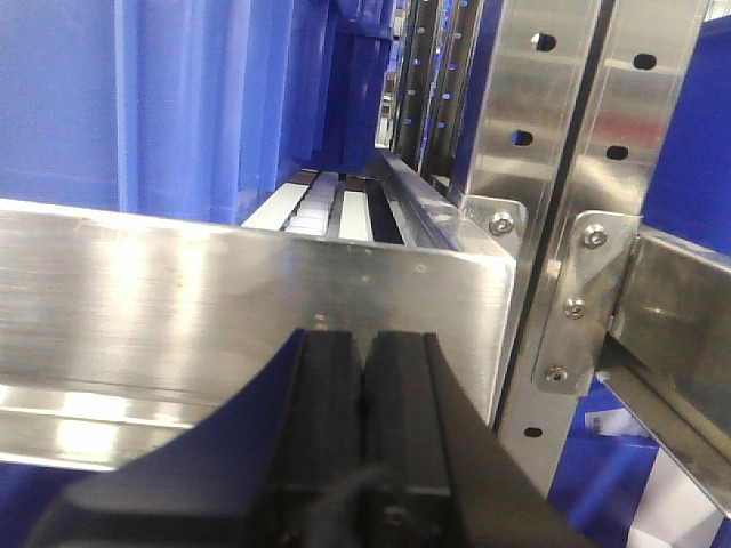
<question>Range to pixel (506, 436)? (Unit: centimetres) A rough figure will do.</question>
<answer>Somewhere near 38 centimetres.</answer>
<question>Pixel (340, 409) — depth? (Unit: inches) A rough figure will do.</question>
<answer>Maybe 3 inches.</answer>
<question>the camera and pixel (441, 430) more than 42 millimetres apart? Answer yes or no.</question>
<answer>yes</answer>
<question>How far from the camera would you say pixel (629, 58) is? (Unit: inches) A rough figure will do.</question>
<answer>The depth is 11 inches.</answer>
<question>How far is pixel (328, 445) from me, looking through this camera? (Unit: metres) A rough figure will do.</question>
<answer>The camera is 0.08 metres from pixel (328, 445).</answer>
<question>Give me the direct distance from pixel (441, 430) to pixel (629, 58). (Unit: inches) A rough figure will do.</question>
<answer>My estimate is 11 inches.</answer>
